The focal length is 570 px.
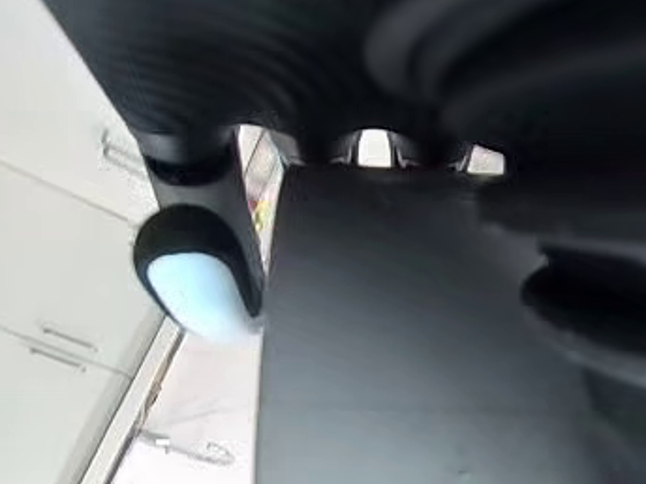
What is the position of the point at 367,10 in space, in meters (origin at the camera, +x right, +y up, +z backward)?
(0.005, 0.024, -0.066)

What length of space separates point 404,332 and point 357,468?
0.019 meters

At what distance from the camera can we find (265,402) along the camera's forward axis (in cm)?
7.4

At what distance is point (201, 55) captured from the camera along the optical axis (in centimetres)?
8.1

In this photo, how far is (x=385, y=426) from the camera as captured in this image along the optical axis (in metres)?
0.071

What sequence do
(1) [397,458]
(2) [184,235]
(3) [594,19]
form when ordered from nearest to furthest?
(3) [594,19] < (1) [397,458] < (2) [184,235]

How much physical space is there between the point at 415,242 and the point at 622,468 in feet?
0.135

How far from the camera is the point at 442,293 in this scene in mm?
78

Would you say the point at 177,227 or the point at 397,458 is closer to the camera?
the point at 397,458

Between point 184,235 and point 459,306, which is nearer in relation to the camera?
point 459,306

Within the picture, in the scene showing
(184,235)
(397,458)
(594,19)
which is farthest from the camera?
(184,235)

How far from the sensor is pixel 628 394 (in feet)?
0.180

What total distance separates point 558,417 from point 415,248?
3.1 centimetres

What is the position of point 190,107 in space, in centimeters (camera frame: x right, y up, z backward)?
(-1.8, 1.9, -9.3)

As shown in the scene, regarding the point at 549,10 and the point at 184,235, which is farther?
the point at 184,235

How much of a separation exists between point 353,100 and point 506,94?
0.100ft

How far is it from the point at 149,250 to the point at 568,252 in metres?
0.081

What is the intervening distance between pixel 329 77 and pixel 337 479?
0.052 m

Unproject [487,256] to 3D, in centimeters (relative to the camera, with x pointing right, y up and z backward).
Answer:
(2.3, -0.2, -7.9)

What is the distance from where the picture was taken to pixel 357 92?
0.083 meters

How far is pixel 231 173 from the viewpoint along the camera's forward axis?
0.120 m

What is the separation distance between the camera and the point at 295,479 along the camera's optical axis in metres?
0.071

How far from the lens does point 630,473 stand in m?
0.057
